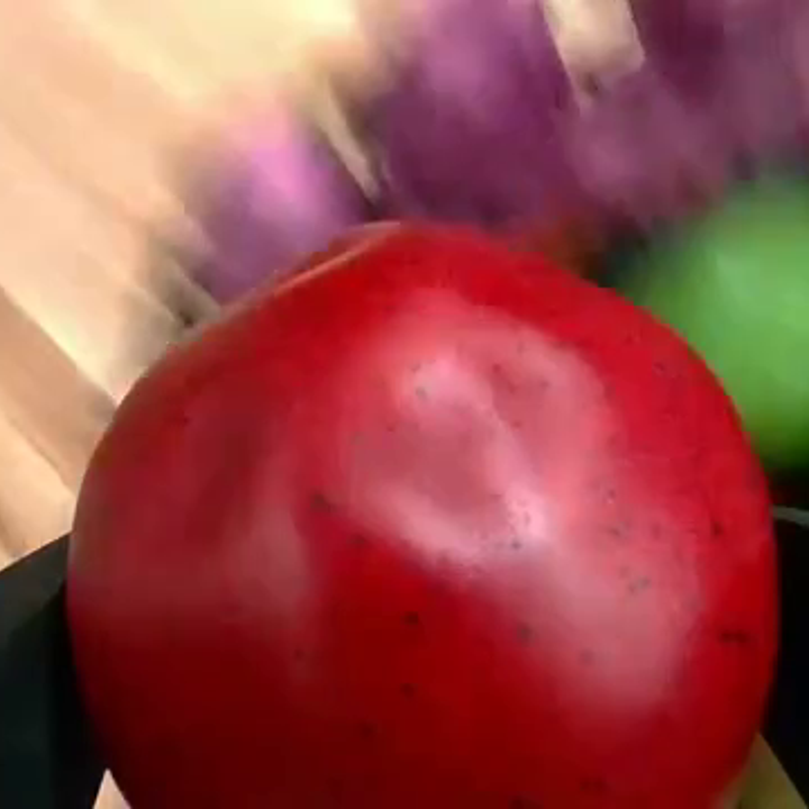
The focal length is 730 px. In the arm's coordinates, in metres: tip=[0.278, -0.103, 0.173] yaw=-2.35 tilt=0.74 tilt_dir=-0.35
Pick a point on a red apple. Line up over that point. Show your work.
Red apple: pixel (430, 517)
Spot straight below the gripper: (413, 527)
Error right in the picture: about 0.014 m
Error up in the picture: about -0.006 m
Picture right, in the arm's axes = (cos(yaw), sin(yaw)) = (cos(-2.35), sin(-2.35)) = (-0.703, -0.711)
Picture up, in the arm's axes = (-sin(yaw), cos(yaw)) = (0.711, -0.703)
Move = error right * picture right + error up * picture up = 0.014 * (-0.703, -0.711) + (-0.006) * (0.711, -0.703) = (-0.014, -0.006) m
New position = tip + move = (0.278, -0.103) + (-0.014, -0.006) = (0.264, -0.109) m
Length of the move = sqrt((-0.014)^2 + (-0.006)^2) = 0.015 m
Lined up before moving (within 0.02 m)? 0.015 < 0.02, so yes
